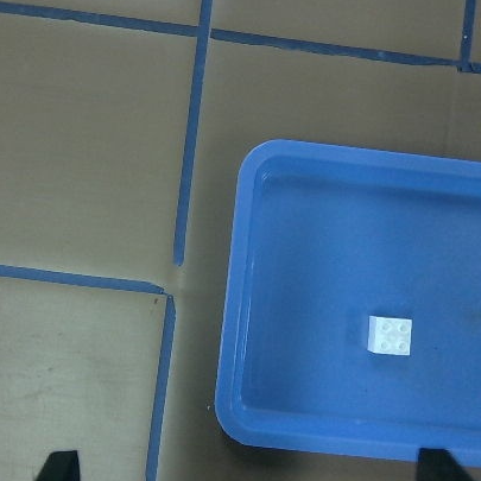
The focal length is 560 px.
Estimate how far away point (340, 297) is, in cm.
49.7
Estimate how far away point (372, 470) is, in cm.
49.3
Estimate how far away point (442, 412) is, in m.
0.487
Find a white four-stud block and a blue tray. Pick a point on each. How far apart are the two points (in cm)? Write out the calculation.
White four-stud block: pixel (388, 333), depth ≈ 47.7 cm
Blue tray: pixel (462, 248), depth ≈ 50.1 cm
Gap across the image ≈ 10.4 cm
Depth gap = 50.1 - 47.7 = 2.4 cm
Straight-line distance = sqrt(gap across the image^2 + depth gap^2) = sqrt(10.4^2 + 2.4^2) = 10.7 cm
